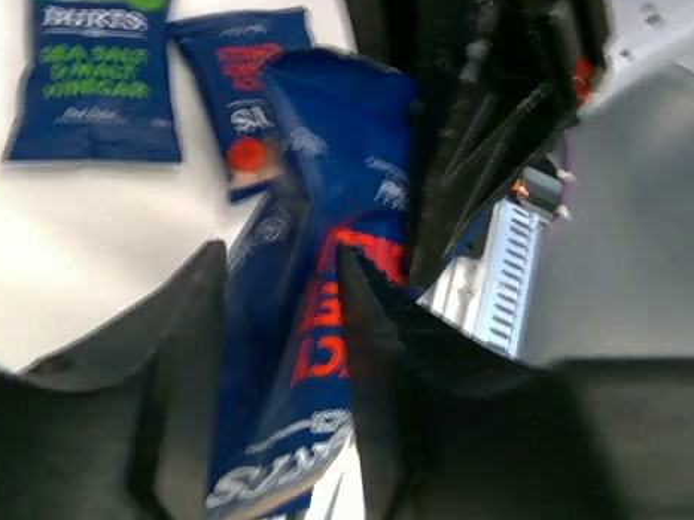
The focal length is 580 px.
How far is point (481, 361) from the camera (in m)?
0.077
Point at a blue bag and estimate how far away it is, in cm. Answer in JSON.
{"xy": [97, 93], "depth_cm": 46.6}
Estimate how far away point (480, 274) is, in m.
0.507
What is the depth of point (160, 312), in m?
0.107
